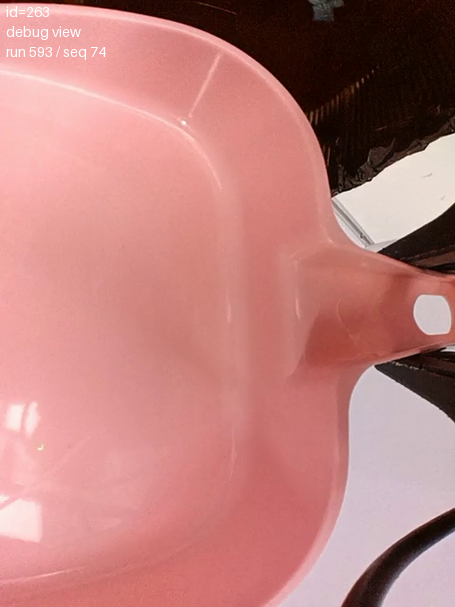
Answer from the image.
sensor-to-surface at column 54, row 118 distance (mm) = 67
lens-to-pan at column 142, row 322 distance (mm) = 75
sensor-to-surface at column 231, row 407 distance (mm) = 82
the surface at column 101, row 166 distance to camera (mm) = 72
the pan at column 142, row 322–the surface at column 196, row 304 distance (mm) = 14
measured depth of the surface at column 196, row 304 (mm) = 81
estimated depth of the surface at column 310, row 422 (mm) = 68
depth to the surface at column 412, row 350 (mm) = 68
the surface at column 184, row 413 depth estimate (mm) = 77
